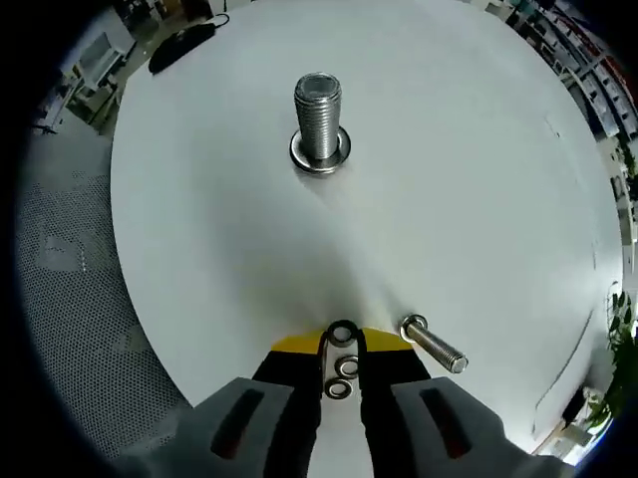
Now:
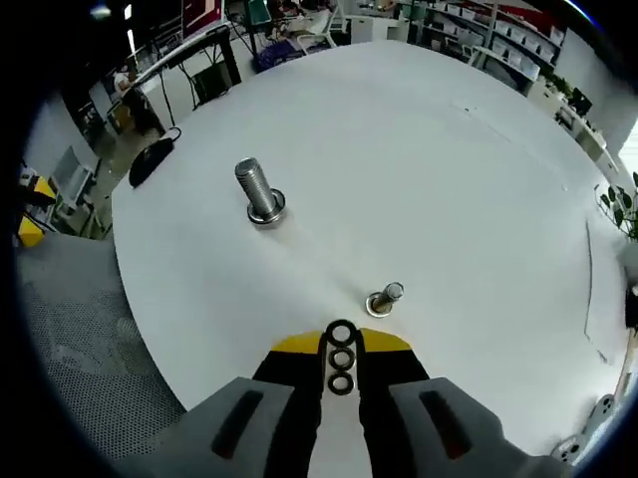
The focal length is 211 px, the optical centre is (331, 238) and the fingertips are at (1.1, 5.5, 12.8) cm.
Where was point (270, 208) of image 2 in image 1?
[327, 154]
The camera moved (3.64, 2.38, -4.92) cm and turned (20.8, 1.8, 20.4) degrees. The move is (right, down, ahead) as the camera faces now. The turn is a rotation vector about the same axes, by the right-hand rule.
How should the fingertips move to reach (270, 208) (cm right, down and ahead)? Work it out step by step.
Same point in image 1: (327, 154)
Lens distortion: small
Without the rotation = (327, 154) rotated by (-20.8, -1.8, -20.4) degrees = (307, 240)
Shift in x = 307 - 270 = 37 px
Pixels from centre = 307 - 331 = -24 px
Depth = (focal length · move right - pixels from centre · move ahead) / shift = (211 · 3.64 - (-24) · (-4.92)) / 37 = (768.04 - 118.08) / 37 = 649.96 / 37 = 17.6 cm
Right of the camera ≈ -5.3 cm
Down from the camera ≈ -2.6 cm
From the fingertips = (right, down, depth) - fingertips = (-5.3, -2.6, 17.6) - (1.1, 5.5, 12.8) = (-6.4, -8.1, 4.8) cm
Between the fingers? no
